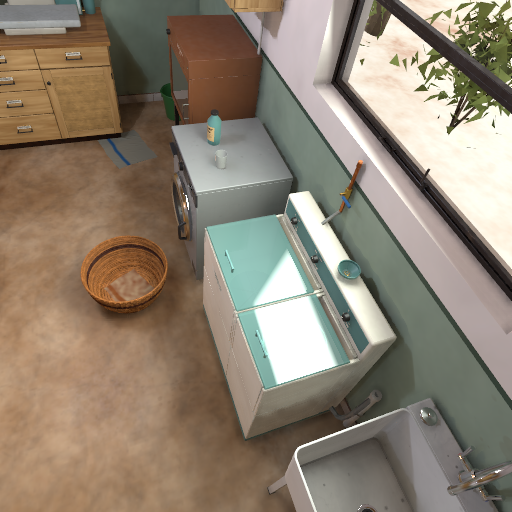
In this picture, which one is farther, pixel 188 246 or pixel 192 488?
pixel 188 246

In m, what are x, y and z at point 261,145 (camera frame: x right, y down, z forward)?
(0.034, -0.673, 2.415)

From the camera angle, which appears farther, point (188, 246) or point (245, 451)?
point (188, 246)

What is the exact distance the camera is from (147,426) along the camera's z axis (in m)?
2.160

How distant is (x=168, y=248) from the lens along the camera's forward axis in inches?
114.86

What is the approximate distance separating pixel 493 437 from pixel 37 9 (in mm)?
3710

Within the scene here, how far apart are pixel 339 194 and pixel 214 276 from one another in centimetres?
74.5

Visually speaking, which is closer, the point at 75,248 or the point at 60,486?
the point at 60,486

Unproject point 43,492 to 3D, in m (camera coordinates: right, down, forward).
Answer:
(-1.031, 1.148, 1.924)

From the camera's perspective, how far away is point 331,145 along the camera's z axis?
6.206ft

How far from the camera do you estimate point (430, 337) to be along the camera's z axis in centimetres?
149.8

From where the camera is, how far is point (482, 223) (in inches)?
155.06

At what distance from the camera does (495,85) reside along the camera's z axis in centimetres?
116.2

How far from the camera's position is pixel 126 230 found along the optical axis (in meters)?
2.975

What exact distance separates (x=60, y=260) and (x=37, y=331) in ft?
1.777

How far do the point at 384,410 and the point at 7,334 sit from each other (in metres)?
2.182

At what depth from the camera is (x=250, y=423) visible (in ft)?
6.267

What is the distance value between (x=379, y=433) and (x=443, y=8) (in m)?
8.576

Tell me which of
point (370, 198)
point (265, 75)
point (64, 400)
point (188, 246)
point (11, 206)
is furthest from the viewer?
point (11, 206)

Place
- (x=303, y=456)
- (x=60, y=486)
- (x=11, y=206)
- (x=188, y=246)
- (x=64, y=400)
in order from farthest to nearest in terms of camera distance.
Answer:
(x=11, y=206) > (x=188, y=246) > (x=64, y=400) > (x=60, y=486) > (x=303, y=456)

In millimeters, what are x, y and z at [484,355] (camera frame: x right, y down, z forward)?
(733, 319, 1271)

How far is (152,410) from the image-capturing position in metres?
2.213

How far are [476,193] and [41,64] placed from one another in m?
4.194
